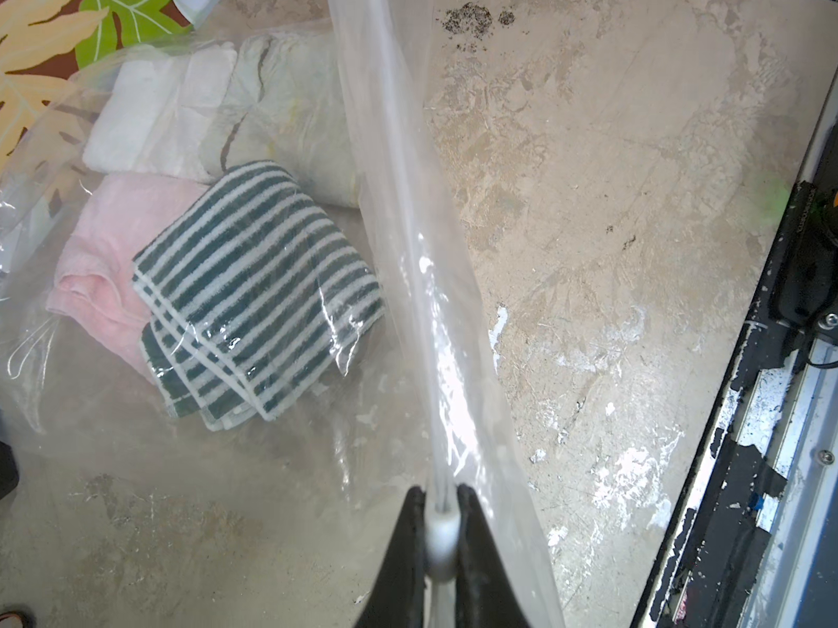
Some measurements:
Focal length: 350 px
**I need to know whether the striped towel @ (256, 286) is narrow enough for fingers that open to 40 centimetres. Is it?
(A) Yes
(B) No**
A

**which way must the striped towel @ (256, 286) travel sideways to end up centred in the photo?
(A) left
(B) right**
B

